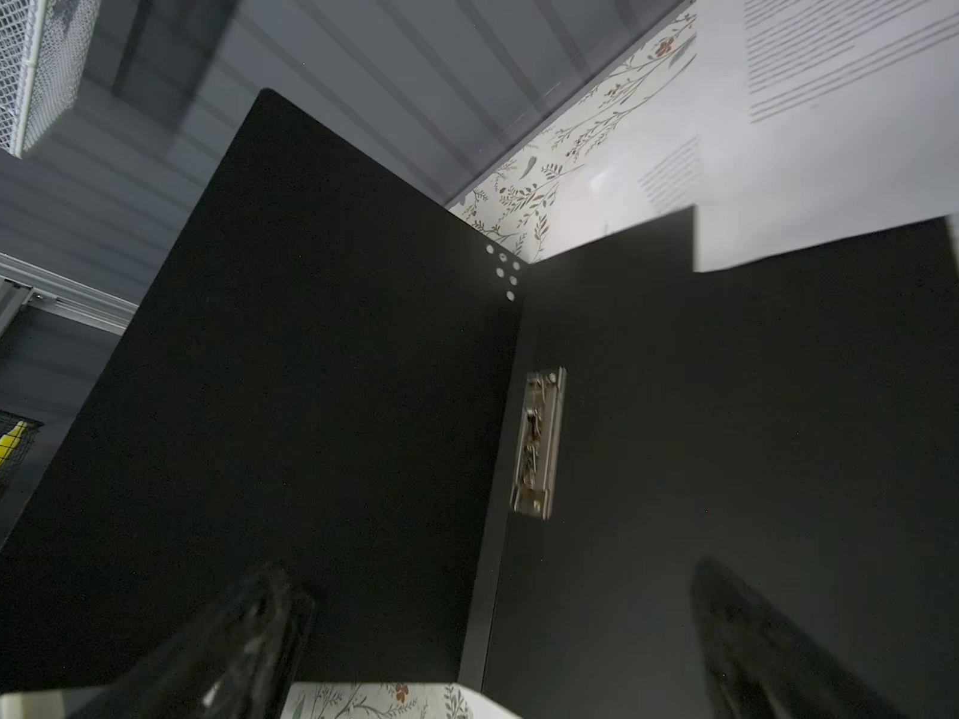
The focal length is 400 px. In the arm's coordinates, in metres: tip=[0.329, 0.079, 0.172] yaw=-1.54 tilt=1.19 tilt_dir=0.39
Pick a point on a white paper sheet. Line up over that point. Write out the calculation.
White paper sheet: pixel (886, 113)
Where the gripper would land: (701, 604)
Gap right in the picture ≈ 0.154 m
Gap up in the picture ≈ 0.200 m
Picture right, in the arm's axes = (cos(yaw), sin(yaw)) = (cos(-1.54), sin(-1.54)) = (0.031, -1.000)
Picture up, in the arm's axes = (-sin(yaw), cos(yaw)) = (1.000, 0.031)
Move = gap right × picture right + gap up × picture up = 0.154 × (0.031, -1.000) + 0.200 × (1.000, 0.031) = (0.205, -0.148) m
New position = tip + move = (0.329, 0.079) + (0.205, -0.148) = (0.534, -0.069) m
Distance to move = √(0.205² + (-0.148)²) = 0.253 m
Lined up to begin with (within 0.02 m)? 0.253 ≥ 0.02, so no
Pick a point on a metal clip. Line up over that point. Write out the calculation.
Metal clip: pixel (538, 443)
Where the gripper would land: (701, 604)
Gap right in the picture ≈ -0.089 m
Gap up in the picture ≈ 0.100 m
Picture right, in the arm's axes = (cos(yaw), sin(yaw)) = (cos(-1.54), sin(-1.54)) = (0.031, -1.000)
Picture up, in the arm's axes = (-sin(yaw), cos(yaw)) = (1.000, 0.031)
Move = gap right × picture right + gap up × picture up = -0.089 × (0.031, -1.000) + 0.100 × (1.000, 0.031) = (0.097, 0.092) m
New position = tip + move = (0.329, 0.079) + (0.097, 0.092) = (0.426, 0.171) m
Distance to move = √(0.097² + 0.092²) = 0.134 m
Lined up to begin with (within 0.02 m)? 0.134 ≥ 0.02, so no
